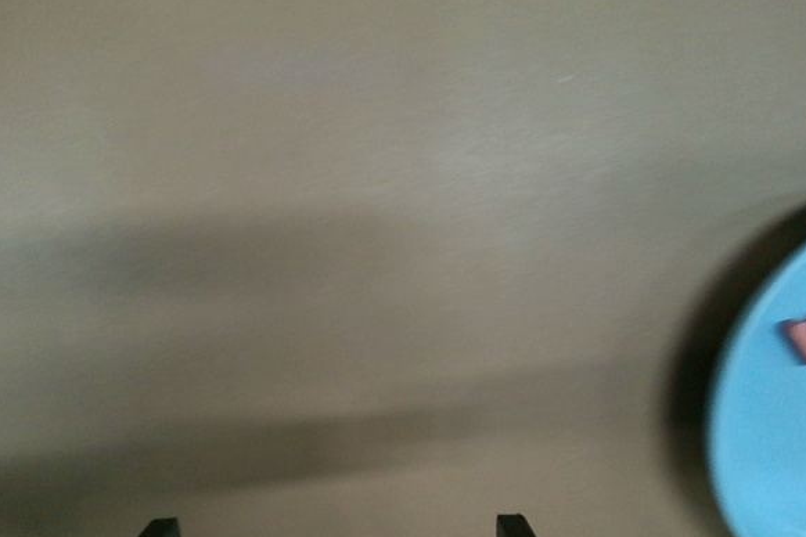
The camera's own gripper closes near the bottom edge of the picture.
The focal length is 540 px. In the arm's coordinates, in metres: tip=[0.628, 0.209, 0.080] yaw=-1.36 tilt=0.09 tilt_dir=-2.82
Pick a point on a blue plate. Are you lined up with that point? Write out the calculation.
Blue plate: pixel (762, 422)
Where the gripper would land: (348, 422)
Gap right in the picture: about 0.194 m
Gap up in the picture: about -0.004 m
Picture right, in the arm's axes = (cos(yaw), sin(yaw)) = (cos(-1.36), sin(-1.36)) = (0.209, -0.978)
Picture up, in the arm's axes = (-sin(yaw), cos(yaw)) = (0.978, 0.209)
Move = gap right * picture right + gap up * picture up = 0.194 * (0.209, -0.978) + (-0.004) * (0.978, 0.209) = (0.037, -0.191) m
New position = tip + move = (0.628, 0.209) + (0.037, -0.191) = (0.665, 0.018) m
Length of the move = sqrt(0.037^2 + (-0.191)^2) = 0.195 m
Lined up (within 0.02 m)? 0.195 >= 0.02, so no
